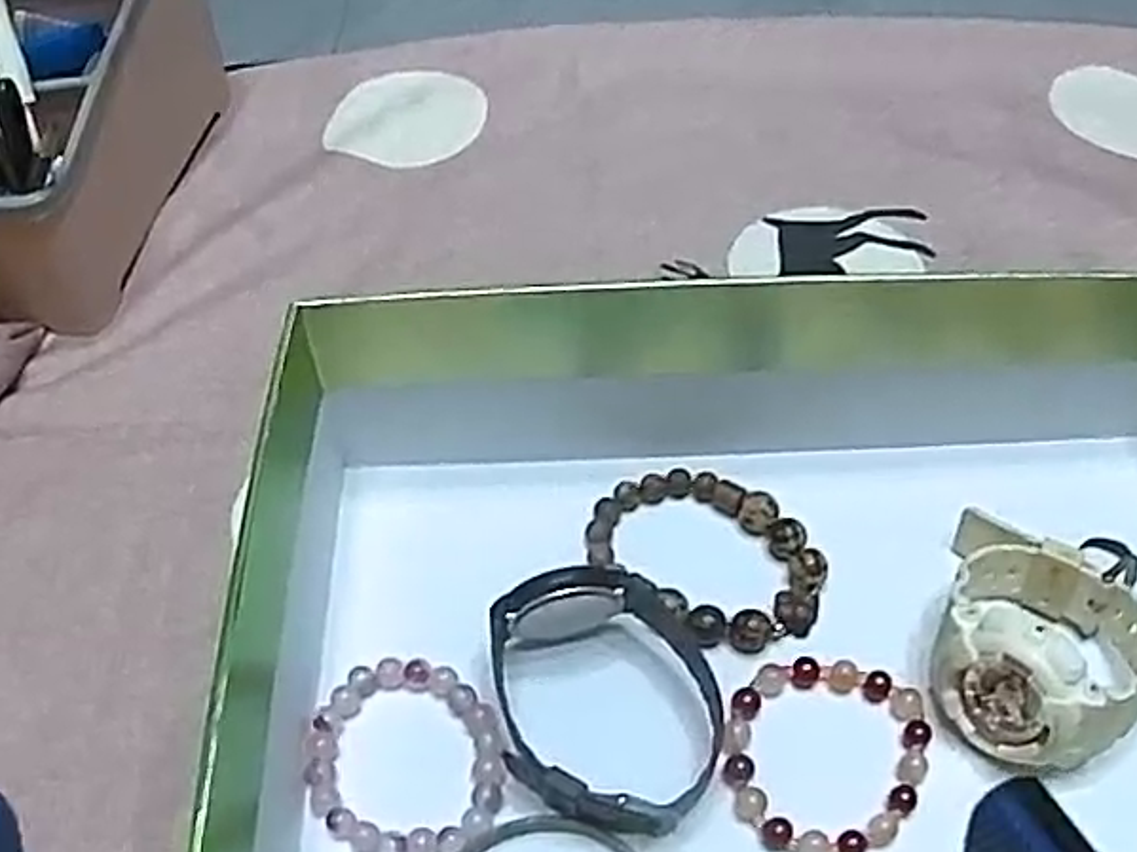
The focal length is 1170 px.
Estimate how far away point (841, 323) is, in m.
0.312
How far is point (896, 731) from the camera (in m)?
0.294
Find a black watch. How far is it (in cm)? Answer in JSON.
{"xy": [557, 608], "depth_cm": 30.3}
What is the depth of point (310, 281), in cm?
42.9
